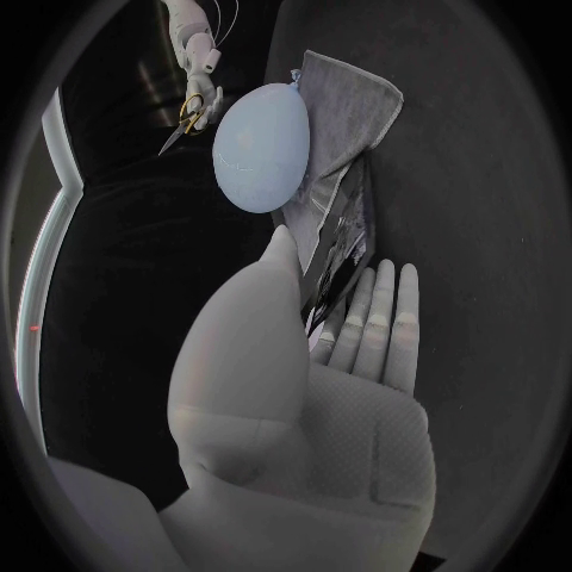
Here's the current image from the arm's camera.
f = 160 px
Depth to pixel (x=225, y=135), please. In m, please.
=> roughly 0.198 m
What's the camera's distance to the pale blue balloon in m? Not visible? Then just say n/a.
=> roughly 0.200 m
